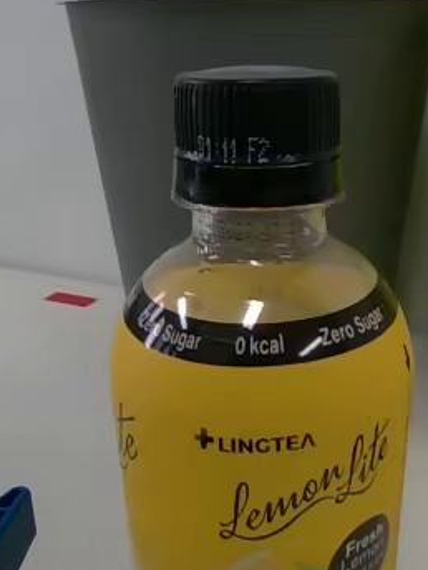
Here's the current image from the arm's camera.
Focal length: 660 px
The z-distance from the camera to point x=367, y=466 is 117 mm.
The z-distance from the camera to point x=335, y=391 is 109 mm.
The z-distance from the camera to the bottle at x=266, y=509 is 114 mm.
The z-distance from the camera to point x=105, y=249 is 599 mm.
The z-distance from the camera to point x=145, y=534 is 130 mm.
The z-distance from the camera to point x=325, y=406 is 109 mm.
